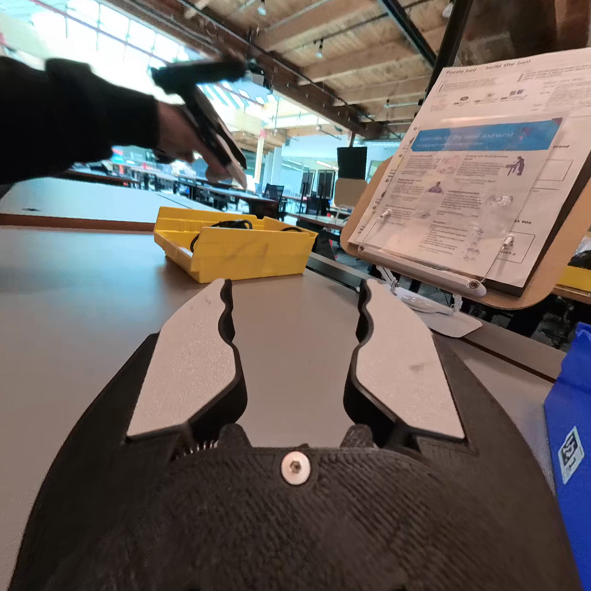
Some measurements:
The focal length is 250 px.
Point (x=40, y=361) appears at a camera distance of 21.9 cm.
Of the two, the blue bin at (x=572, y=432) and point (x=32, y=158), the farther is point (x=32, y=158).
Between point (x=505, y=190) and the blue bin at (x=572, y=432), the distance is 34.4 cm.
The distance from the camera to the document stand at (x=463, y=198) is 41.3 cm.
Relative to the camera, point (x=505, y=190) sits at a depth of 38.3 cm.
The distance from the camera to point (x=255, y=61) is 482.9 cm.
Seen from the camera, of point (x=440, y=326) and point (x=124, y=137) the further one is point (x=440, y=326).
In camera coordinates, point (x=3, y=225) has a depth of 55.1 cm.
